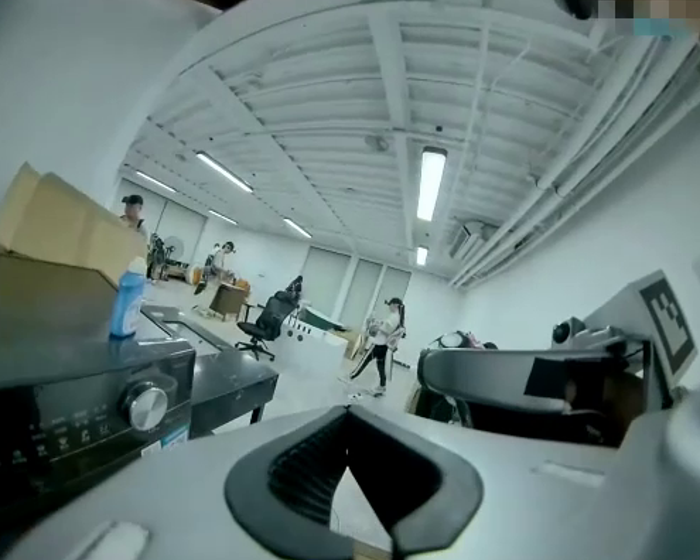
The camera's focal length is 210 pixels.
[request] Can you tell how far pixel (454, 269) is from the camera, in m? Number only.
[reply] 4.48
[request] I wonder if pixel (415, 317) is further away from the camera than pixel (325, 371). Reply YES or NO.
[reply] YES
[request] Estimate depth: pixel (362, 395). [m] Number only.
[reply] 2.81
[request] the depth at pixel (275, 253), in m? Number only.
[reply] 4.89
[request] Estimate depth: pixel (376, 398). [m] Number only.
[reply] 2.82
[request] Say the depth of pixel (480, 126). [m] Number only.
[reply] 1.38
